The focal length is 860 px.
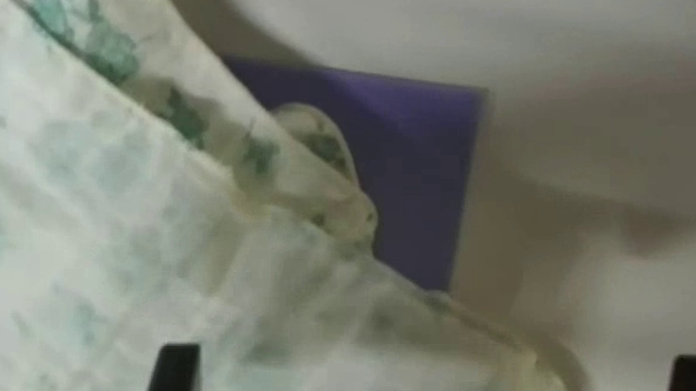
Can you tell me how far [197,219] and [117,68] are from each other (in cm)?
3.7

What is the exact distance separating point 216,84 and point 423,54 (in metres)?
0.05

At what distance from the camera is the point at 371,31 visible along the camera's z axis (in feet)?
0.69

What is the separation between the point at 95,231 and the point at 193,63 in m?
0.04

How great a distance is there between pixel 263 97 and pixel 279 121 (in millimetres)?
18

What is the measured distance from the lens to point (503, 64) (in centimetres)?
21.3

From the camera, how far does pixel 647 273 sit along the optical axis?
8.89 inches

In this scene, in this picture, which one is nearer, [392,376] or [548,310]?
[392,376]

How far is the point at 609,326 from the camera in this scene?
0.750ft

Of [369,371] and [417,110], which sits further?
[417,110]

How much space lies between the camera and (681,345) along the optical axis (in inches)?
9.07

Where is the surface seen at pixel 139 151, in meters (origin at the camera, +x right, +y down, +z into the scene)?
(-0.043, -0.009, 0.177)

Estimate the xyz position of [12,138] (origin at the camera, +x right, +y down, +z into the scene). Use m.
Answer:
(-0.070, -0.012, 0.178)

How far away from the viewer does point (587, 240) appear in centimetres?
22.3

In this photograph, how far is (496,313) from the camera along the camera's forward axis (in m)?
0.23

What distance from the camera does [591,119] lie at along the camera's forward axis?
0.711ft

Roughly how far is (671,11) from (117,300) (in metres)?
0.14

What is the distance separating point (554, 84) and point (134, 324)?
0.373 ft

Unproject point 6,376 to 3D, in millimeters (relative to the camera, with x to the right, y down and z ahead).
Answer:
(-74, 39, 180)

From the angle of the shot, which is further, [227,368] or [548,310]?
[548,310]

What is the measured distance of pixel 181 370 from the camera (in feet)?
0.46
